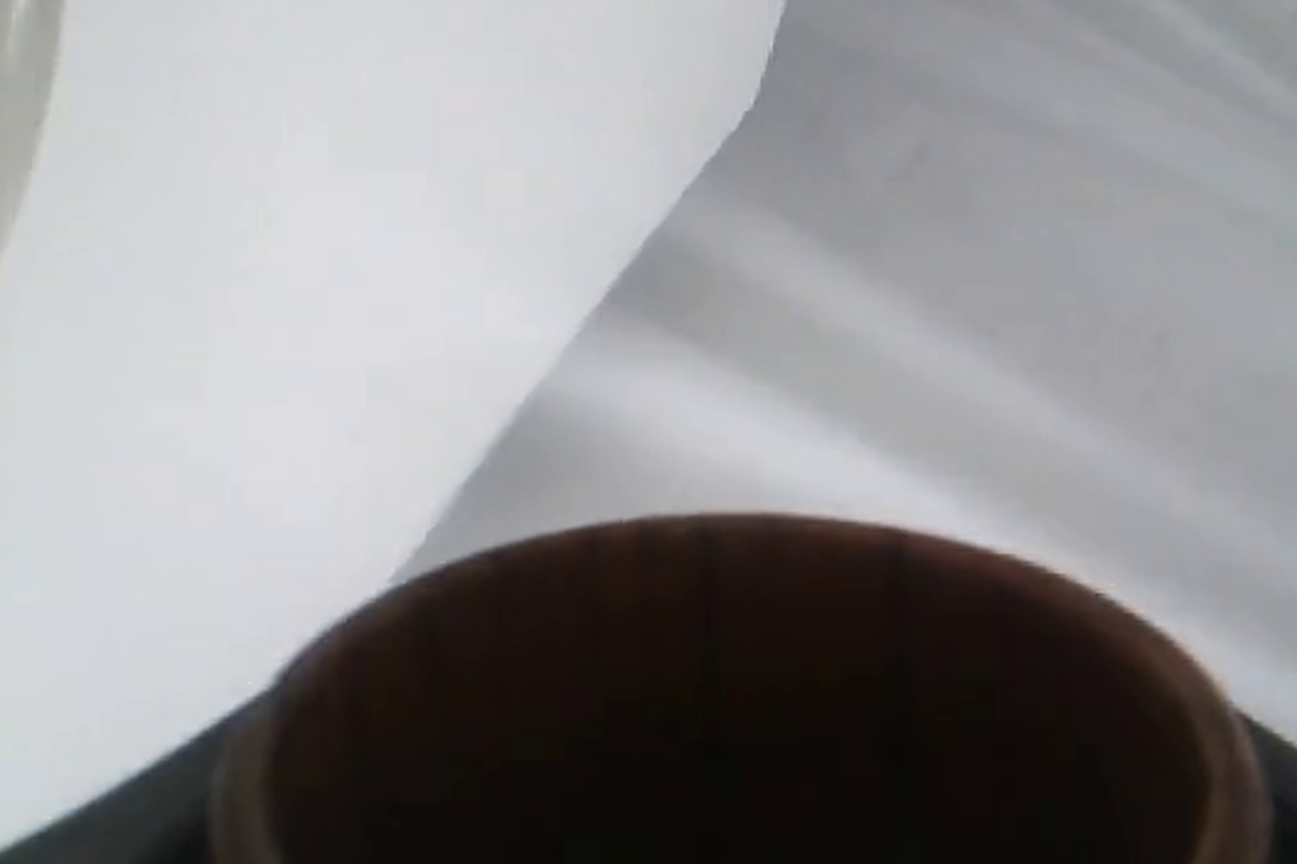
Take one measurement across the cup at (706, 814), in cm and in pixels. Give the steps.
Physical size ≈ 7.4 cm
Edge pixels: (210, 814), (1268, 814)
Apparent size = 1268 − 210 = 1058 px
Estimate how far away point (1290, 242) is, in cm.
97.2
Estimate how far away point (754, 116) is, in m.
0.893
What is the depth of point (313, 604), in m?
0.461
